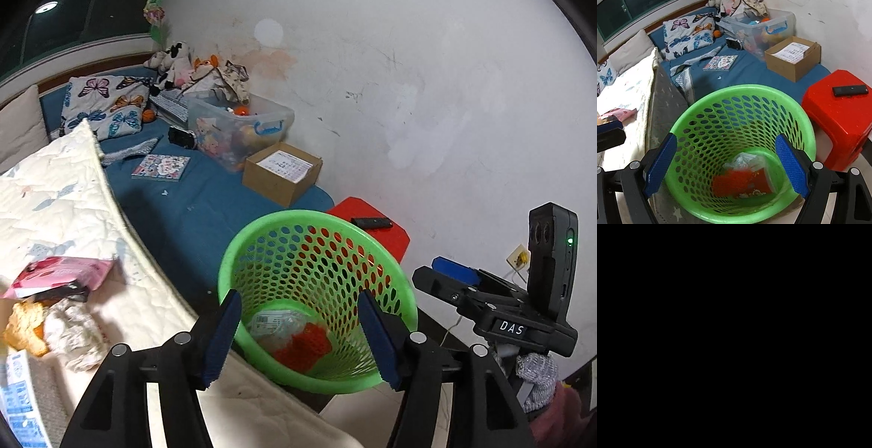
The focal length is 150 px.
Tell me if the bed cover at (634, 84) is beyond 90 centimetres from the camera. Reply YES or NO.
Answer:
NO
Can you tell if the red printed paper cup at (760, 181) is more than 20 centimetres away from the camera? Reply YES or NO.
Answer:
YES
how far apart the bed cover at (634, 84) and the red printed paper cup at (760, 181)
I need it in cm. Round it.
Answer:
about 51 centimetres
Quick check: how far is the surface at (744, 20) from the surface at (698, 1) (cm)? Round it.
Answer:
about 150 centimetres
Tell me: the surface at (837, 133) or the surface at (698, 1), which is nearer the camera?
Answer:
the surface at (837, 133)
